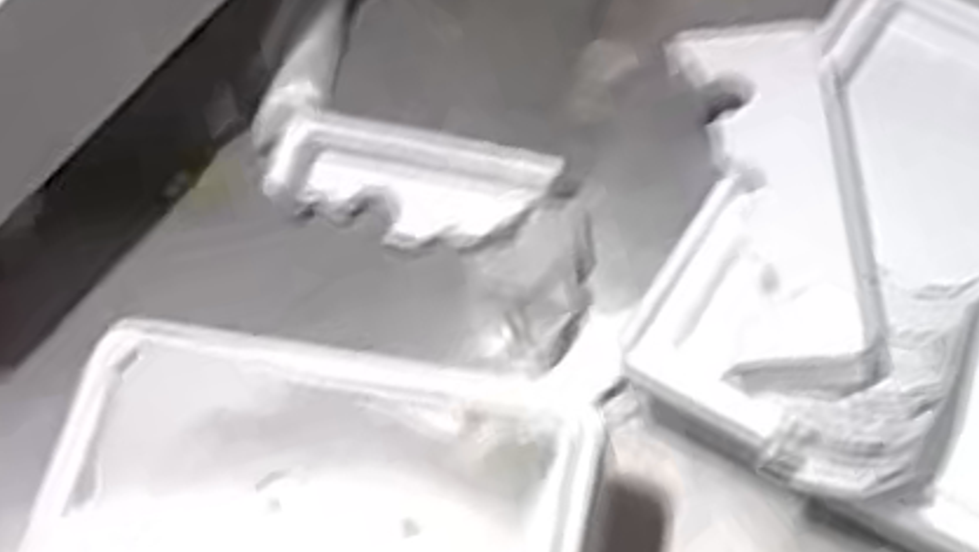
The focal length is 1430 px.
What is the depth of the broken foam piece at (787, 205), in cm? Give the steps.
Endpoints: (746, 25), (816, 391)
Real size ≈ 18.3 cm
Size in pixels = √((816 − 746)² + (391 − 25)²) = 373 px
Depth = focal length × real size ÷ size in pixels = 1430 × 18.3 ÷ 373 = 70.2 cm
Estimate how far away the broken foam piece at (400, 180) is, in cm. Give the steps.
Endpoints: (266, 158), (531, 211)
Real size ≈ 14.5 cm
Size in pixels = √((531 − 266)² + (211 − 158)²) = 270 px
Depth = focal length × real size ÷ size in pixels = 1430 × 14.5 ÷ 270 = 76.8 cm
